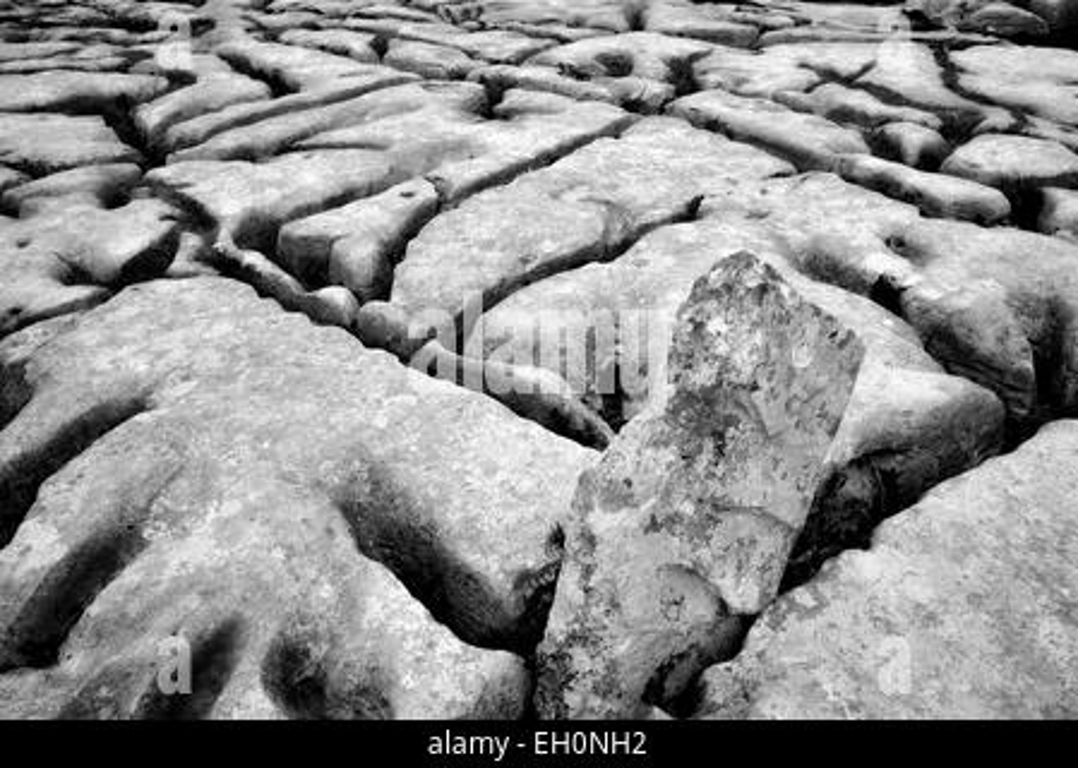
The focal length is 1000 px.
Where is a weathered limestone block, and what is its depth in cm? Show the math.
Position in the image: (695, 498)
Opposite edges: (584, 714), (795, 296)
Apparent size = √((795 − 584)² + (714 − 296)²) = 468 px
Physical size ≈ 65.0 cm
Distance = focal length × physical size / apparent size = 1000 × 65.0 / 468 = 138.9 cm
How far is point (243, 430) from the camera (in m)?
1.809
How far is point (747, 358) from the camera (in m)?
1.317
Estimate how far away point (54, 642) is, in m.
1.564
